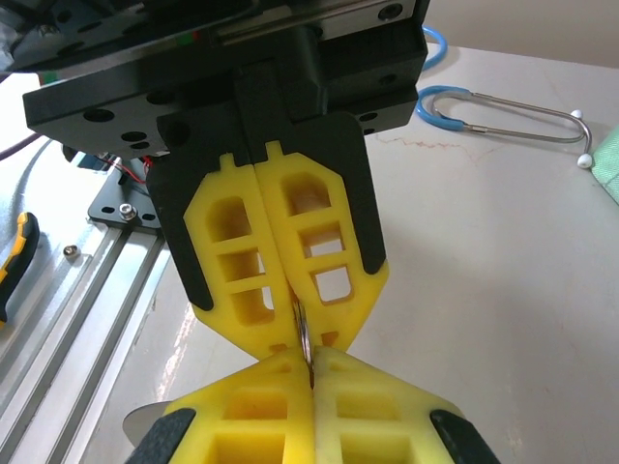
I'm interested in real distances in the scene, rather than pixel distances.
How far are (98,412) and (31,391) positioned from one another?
4.6 cm

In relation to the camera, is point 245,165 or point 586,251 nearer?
point 245,165

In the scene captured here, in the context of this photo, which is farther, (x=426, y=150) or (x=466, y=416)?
(x=426, y=150)

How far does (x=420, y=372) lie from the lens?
0.834 ft

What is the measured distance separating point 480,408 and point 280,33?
0.252 meters

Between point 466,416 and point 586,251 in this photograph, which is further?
point 586,251

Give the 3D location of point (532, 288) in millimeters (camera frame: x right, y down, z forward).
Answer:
(175, 44, 294)

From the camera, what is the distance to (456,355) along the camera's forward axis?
26.2 centimetres

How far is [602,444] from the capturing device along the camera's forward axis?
234 millimetres

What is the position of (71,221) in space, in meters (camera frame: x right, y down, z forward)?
(-0.195, -0.008, 0.310)

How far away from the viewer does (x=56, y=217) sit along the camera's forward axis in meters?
0.312

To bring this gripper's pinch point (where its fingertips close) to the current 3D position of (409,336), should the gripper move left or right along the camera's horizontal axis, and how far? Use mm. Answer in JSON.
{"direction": "right", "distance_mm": 71}

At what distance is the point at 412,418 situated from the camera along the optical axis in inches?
2.40

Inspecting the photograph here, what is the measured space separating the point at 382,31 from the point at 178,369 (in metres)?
0.232

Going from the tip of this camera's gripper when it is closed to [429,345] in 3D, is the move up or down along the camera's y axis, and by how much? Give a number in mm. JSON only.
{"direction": "down", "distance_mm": 46}

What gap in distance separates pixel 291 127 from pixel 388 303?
218mm

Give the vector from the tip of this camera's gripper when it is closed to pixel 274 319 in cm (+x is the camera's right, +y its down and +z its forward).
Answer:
(-1.0, -1.1, 0.5)

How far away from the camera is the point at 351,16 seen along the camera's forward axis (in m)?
0.092

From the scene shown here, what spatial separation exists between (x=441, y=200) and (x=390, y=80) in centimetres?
24.7

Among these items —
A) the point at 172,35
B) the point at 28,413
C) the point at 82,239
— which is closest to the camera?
the point at 172,35

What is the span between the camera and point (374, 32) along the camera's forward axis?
10.2cm

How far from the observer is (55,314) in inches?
10.43

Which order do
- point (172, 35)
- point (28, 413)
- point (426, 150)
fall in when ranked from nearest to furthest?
point (172, 35)
point (28, 413)
point (426, 150)

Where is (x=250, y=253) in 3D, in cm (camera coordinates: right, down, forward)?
(-1.6, 0.6, 10.5)

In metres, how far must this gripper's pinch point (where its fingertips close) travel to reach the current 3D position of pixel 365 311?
0.019

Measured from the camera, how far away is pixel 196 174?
0.092 meters

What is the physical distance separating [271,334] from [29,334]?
24.2cm
